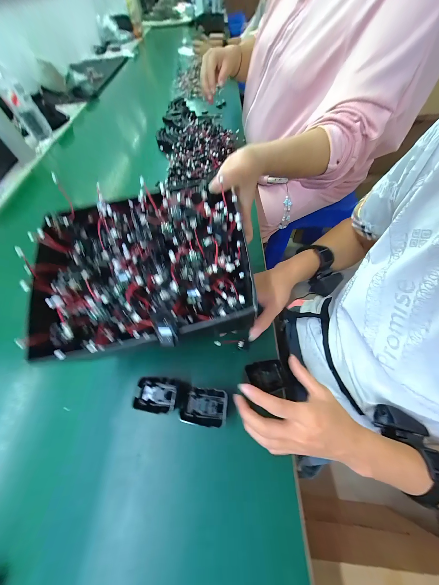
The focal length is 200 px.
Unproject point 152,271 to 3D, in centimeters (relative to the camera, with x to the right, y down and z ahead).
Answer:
(-7.5, -2.4, 22.0)

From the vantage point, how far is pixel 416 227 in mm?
215

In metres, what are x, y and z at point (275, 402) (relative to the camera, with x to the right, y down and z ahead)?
(0.066, 0.130, 0.233)

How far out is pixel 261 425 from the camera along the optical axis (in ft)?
0.773

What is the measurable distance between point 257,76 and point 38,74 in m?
1.163

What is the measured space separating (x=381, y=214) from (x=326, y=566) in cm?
71.1

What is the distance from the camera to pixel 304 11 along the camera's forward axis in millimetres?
426

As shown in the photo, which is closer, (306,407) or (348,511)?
(306,407)

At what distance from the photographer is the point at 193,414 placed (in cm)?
28.2

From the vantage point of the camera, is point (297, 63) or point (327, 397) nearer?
point (327, 397)

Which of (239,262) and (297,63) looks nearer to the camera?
(239,262)

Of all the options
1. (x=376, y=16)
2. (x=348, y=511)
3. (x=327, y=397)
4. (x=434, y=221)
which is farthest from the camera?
(x=348, y=511)

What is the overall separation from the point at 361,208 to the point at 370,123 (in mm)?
167

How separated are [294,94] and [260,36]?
255mm

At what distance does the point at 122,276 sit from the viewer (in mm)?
245

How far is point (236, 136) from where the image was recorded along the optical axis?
1.850 ft

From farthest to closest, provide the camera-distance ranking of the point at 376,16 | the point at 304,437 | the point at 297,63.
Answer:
1. the point at 297,63
2. the point at 376,16
3. the point at 304,437

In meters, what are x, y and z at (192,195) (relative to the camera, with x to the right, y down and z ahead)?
(-0.032, -0.114, 0.231)

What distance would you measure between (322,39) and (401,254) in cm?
49.2

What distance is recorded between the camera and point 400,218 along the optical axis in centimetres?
22.6

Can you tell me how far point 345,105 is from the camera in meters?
0.345

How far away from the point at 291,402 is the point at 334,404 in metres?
0.065

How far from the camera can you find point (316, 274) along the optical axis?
1.188 feet
